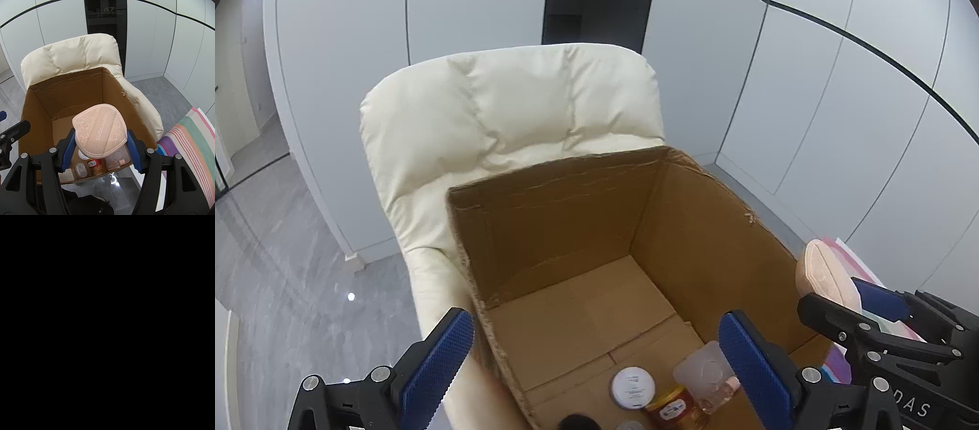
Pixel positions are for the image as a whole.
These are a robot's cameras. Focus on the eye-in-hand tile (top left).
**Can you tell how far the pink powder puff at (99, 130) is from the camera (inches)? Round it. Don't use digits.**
four inches

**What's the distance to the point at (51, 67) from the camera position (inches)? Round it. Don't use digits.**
sixteen inches

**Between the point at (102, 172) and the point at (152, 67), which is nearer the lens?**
the point at (102, 172)

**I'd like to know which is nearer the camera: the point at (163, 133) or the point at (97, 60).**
the point at (97, 60)

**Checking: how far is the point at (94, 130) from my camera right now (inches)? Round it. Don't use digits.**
four inches

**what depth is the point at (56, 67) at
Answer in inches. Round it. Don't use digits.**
seventeen inches

